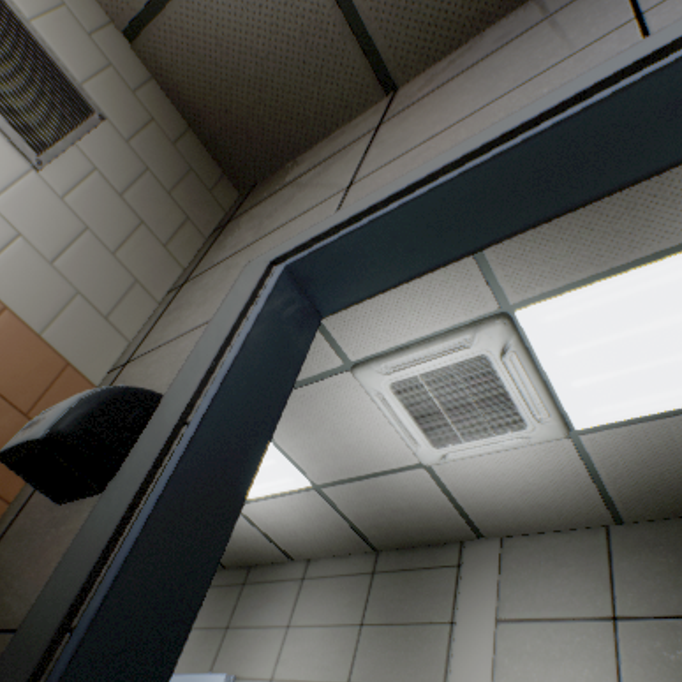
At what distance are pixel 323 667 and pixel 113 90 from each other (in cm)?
418

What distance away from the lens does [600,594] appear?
3.61m

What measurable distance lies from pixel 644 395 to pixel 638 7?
222 cm

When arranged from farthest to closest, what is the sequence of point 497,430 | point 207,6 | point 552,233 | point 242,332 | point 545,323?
point 497,430
point 545,323
point 552,233
point 207,6
point 242,332

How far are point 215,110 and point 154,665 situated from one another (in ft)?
8.08

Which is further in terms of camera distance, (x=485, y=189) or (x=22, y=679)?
(x=485, y=189)

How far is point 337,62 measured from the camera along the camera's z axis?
2527 millimetres

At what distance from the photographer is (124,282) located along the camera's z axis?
2185 millimetres

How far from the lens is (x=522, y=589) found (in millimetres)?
3916

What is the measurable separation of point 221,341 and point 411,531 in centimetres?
362

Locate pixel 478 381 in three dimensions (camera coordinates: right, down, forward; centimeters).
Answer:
(79, 26, 333)

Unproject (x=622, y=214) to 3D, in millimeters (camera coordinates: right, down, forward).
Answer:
(1209, -521, 2636)

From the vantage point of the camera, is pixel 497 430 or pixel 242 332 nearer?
pixel 242 332

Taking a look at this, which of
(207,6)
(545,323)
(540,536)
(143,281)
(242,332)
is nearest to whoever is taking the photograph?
(242,332)

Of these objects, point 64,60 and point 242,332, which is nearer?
point 242,332

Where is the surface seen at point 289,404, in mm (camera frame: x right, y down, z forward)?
(-365, 463, 3926)

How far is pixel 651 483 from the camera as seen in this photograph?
359 centimetres

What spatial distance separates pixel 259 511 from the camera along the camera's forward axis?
4959mm

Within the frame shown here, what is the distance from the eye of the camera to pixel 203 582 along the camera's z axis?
42.2 inches

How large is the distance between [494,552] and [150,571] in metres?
3.81

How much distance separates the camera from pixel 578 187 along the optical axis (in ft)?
4.50

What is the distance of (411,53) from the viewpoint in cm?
245

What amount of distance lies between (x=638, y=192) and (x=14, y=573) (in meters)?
2.67
